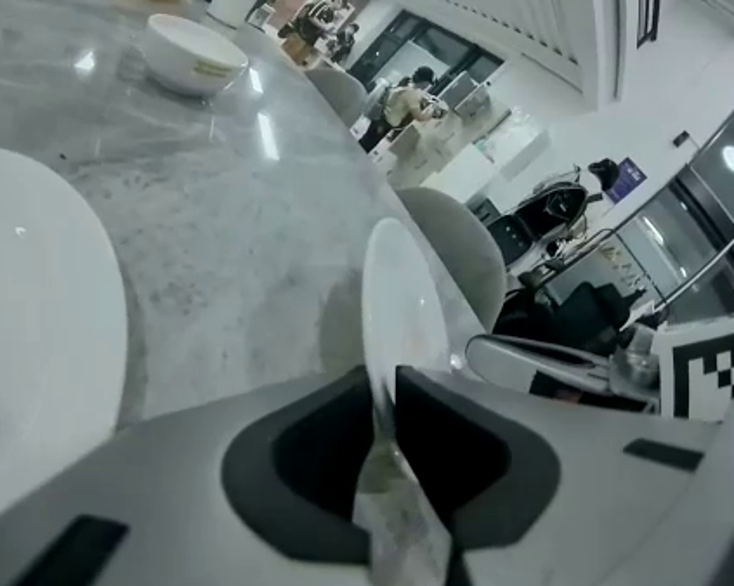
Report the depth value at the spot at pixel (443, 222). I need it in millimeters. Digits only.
443
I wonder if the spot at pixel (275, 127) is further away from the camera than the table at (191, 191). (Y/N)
Y
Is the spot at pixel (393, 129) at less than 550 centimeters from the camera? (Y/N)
Y
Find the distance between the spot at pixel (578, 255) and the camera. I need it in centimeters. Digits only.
219.9
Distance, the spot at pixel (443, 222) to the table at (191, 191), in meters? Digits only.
0.398
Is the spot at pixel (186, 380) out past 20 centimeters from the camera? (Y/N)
N
